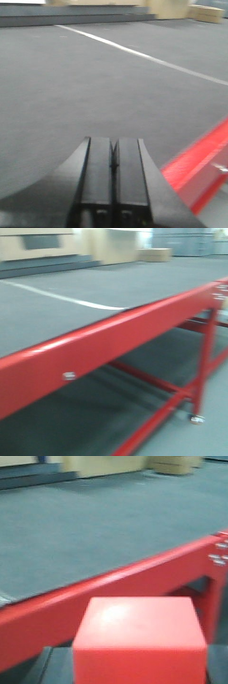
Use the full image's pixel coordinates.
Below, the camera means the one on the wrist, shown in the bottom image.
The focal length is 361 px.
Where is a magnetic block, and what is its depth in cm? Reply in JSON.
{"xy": [139, 676], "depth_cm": 9.4}
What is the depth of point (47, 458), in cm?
162.0
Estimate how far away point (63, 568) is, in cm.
79.1
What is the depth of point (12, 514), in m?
1.141
